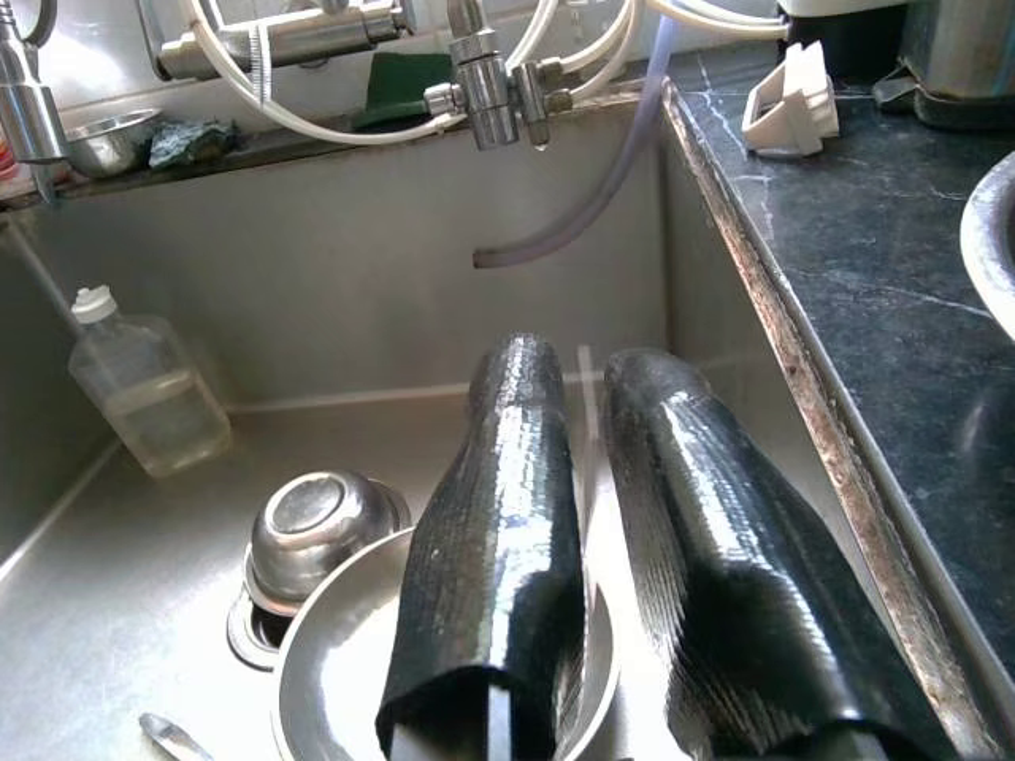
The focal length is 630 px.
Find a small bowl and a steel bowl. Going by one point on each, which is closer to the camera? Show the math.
Small bowl: at (107, 146), depth ≈ 47.6 cm
Steel bowl: at (325, 514), depth ≈ 42.3 cm
Compare the depths: 42.3 < 47.6
Closer to the camera: steel bowl
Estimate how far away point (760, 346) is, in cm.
18.2
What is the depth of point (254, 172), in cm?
46.3
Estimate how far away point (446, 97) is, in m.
0.31
